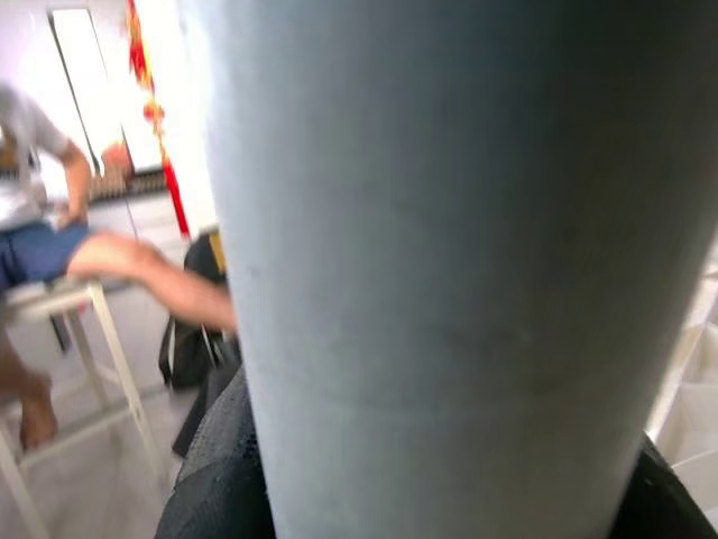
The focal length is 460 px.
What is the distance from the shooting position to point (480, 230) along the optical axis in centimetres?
4.2

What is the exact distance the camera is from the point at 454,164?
40 mm

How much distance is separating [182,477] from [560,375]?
50 mm

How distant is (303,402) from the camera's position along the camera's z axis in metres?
0.054

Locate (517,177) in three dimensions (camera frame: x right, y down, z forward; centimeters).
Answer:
(1.4, -0.8, 4.0)

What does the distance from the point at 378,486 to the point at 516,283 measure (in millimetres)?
31

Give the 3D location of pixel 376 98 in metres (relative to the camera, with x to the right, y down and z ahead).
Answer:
(0.001, -0.014, 0.039)

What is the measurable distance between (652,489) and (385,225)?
5.7 cm

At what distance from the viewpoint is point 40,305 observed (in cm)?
102.5

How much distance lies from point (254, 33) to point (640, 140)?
0.117 ft

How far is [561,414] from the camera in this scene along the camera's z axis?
52mm

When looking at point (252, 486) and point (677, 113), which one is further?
point (252, 486)

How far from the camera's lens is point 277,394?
0.185 ft

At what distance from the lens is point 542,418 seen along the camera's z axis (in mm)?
52

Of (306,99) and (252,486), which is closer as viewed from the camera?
(306,99)

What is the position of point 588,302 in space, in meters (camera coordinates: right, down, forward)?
(0.023, 0.004, 0.046)

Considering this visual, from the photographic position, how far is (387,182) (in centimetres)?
4.1

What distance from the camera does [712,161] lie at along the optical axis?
4.4 cm

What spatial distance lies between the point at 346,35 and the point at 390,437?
0.042 m
